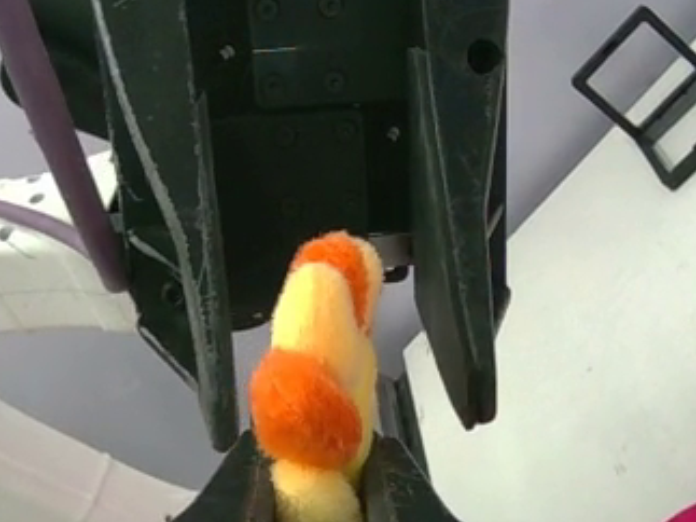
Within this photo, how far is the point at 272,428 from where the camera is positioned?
4.49 inches

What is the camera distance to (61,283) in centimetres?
37.0

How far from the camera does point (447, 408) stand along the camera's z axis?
708 mm

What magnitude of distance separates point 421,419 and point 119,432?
1.017 ft

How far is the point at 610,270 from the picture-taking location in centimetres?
63.3

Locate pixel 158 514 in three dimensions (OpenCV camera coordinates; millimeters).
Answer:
(-109, 146, 528)

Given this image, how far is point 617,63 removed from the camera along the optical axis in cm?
70.6

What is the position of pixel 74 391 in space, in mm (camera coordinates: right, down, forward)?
(-251, 120, 849)

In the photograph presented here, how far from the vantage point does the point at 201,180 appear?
0.639ft

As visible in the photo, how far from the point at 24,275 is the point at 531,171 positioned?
1.582 feet

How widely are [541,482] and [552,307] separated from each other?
14.3 cm

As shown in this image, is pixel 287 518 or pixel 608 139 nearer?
pixel 287 518

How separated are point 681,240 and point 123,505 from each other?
0.375 metres

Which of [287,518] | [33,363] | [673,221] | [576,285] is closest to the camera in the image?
[287,518]

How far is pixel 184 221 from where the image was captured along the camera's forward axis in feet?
0.624

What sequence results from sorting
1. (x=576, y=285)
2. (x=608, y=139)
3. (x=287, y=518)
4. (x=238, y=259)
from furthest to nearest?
(x=608, y=139)
(x=576, y=285)
(x=238, y=259)
(x=287, y=518)

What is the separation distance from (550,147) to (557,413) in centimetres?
24.5

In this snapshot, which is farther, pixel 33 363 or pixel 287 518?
pixel 33 363

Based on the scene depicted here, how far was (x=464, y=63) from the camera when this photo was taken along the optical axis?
0.207 meters

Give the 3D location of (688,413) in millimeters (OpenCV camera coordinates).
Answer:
(185, 83, 505)

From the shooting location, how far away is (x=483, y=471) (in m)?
0.627

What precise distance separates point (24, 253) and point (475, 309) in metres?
0.240

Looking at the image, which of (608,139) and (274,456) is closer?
(274,456)
